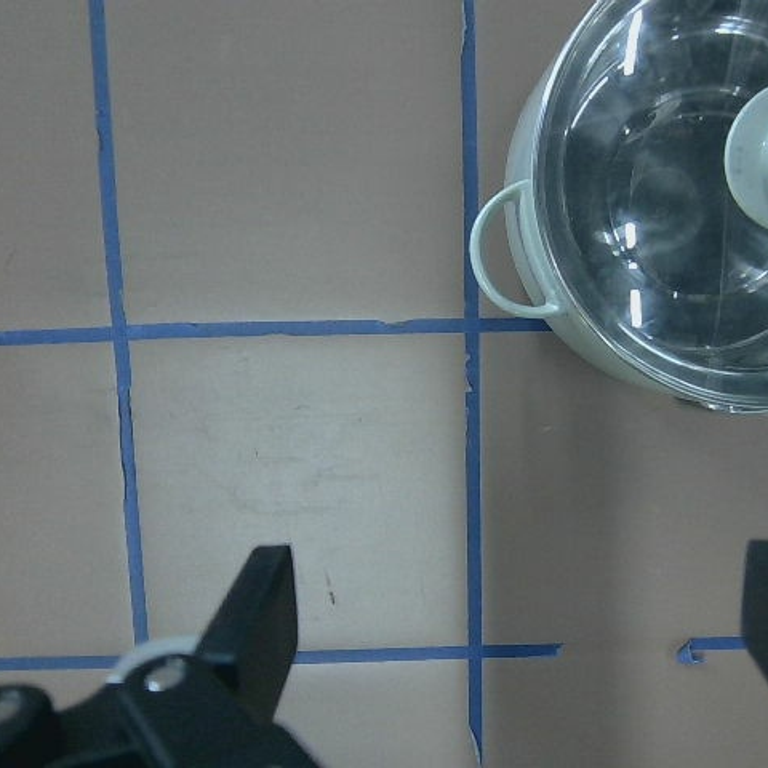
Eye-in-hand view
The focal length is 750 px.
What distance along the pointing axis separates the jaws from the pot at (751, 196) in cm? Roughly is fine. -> 21 cm
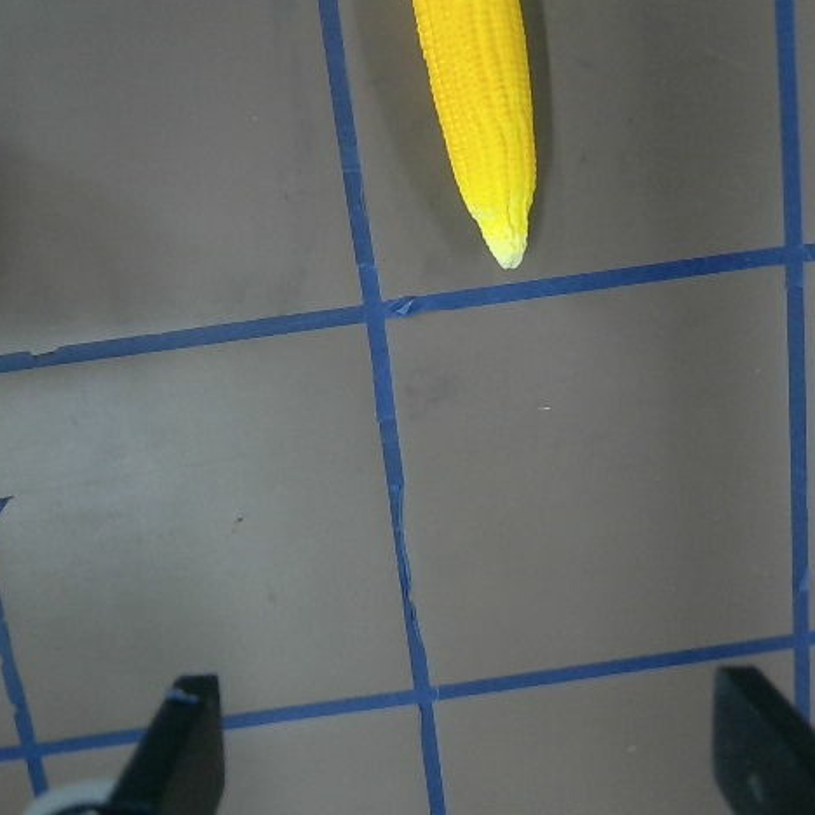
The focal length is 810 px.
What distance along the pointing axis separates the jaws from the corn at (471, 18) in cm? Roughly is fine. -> 24 cm
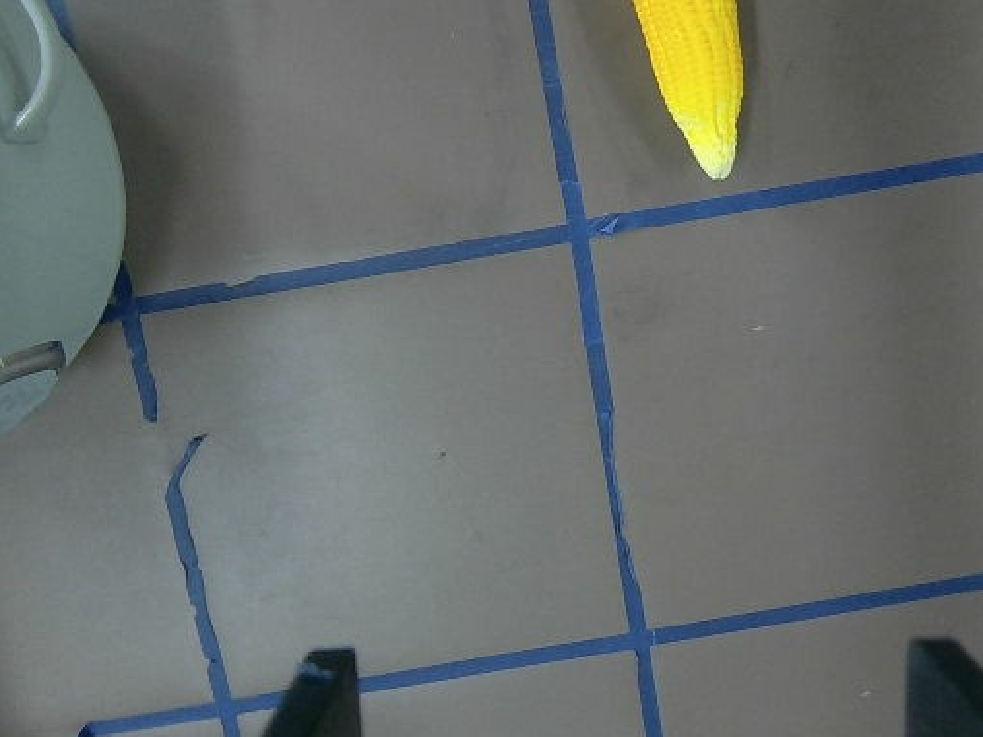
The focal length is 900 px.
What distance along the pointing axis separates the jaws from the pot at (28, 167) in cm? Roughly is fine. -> 21 cm
